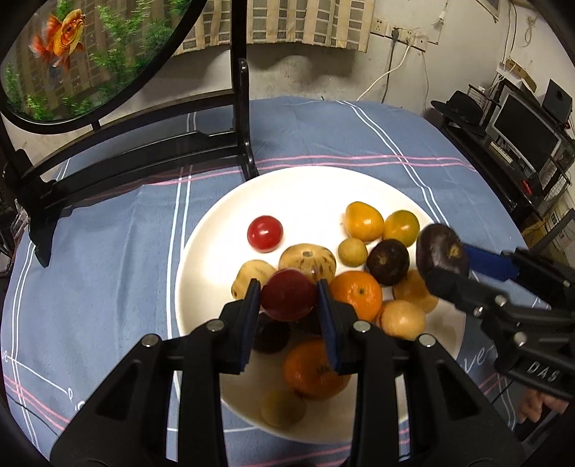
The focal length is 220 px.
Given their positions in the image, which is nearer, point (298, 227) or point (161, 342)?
point (161, 342)

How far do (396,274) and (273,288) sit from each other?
4.38 inches

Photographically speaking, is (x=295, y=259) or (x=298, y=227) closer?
(x=295, y=259)

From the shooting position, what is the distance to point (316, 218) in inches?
8.81

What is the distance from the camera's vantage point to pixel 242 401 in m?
0.11

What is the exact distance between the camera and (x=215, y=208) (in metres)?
0.19

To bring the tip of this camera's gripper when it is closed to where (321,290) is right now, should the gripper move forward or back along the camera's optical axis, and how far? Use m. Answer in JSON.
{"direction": "back", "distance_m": 0.023}

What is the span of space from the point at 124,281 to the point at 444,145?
1.799 ft

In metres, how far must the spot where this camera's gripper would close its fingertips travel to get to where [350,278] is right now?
0.05

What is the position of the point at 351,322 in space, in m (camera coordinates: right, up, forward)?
(0.026, -0.039, 0.081)

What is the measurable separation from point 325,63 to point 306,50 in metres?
0.10

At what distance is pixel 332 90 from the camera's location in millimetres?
811

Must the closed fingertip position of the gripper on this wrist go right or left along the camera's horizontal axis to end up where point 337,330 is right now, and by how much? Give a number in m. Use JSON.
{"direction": "right", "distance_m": 0.020}

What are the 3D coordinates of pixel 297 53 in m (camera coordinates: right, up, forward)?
(0.041, 0.674, 0.655)

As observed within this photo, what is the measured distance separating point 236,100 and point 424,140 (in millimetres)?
340

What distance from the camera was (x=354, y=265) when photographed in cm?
18.5

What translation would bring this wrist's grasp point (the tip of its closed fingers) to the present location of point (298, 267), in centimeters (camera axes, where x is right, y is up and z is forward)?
(0.8, 0.7, 2.6)

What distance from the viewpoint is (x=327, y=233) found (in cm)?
21.8

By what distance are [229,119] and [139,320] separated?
0.33 meters

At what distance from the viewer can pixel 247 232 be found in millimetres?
205

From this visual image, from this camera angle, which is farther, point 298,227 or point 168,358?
point 298,227

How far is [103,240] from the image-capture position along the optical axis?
0.633 feet

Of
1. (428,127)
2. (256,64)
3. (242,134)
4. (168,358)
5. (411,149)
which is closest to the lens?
(168,358)

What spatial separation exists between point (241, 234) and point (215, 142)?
11.9 centimetres

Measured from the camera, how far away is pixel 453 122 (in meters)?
0.74

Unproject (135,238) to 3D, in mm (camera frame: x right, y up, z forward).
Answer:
(-166, -12, 200)

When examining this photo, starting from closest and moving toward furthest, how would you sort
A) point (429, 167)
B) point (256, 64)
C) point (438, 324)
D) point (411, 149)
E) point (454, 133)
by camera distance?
point (438, 324), point (429, 167), point (411, 149), point (256, 64), point (454, 133)
